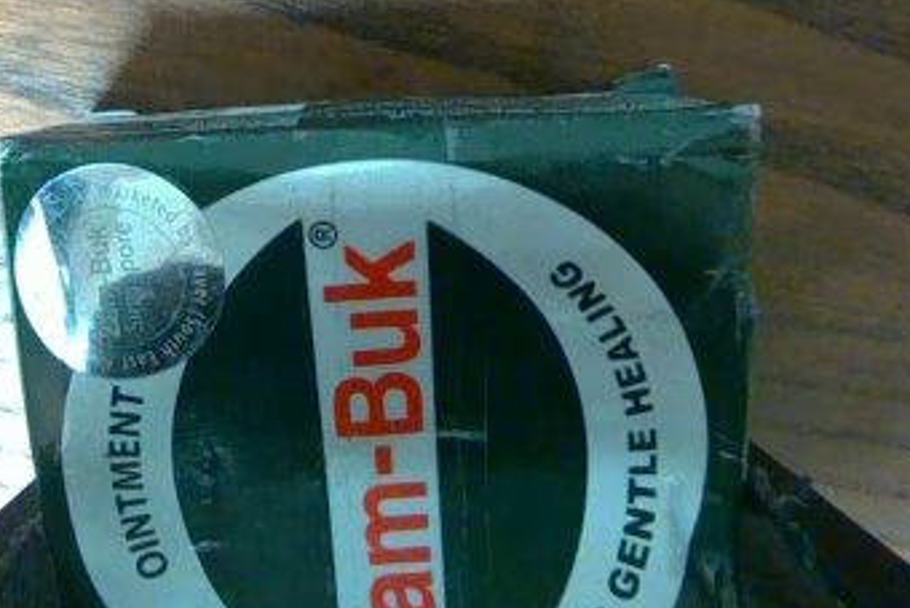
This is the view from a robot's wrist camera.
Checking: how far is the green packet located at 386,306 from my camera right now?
Roughly 7.1 centimetres.
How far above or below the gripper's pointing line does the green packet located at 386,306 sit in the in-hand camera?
3.3 centimetres up.
